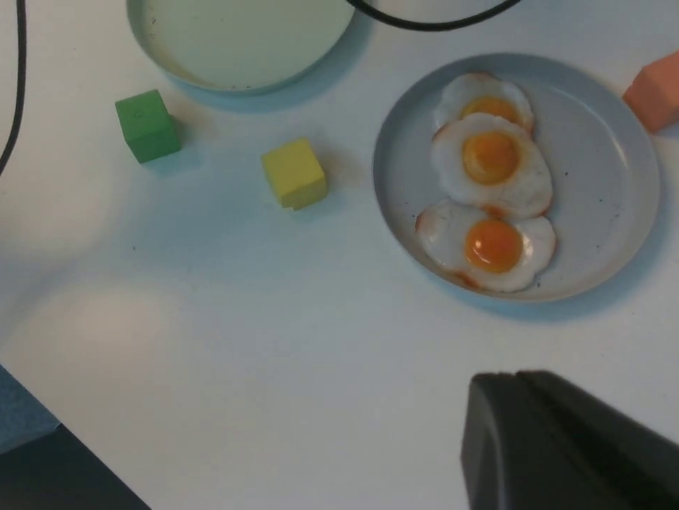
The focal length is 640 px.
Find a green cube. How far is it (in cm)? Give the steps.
Pixel: (147, 125)
Endpoints: (137, 94), (159, 157)
Apparent size = sqrt((159 - 137)^2 + (157 - 94)^2) = 67 px
True size ≈ 5.1 cm
Distance from the camera = focal length * true size / apparent size = 640 * 5.1 / 67 = 48.7 cm
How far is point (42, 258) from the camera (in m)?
0.503
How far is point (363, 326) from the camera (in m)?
0.460
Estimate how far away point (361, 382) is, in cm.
44.8
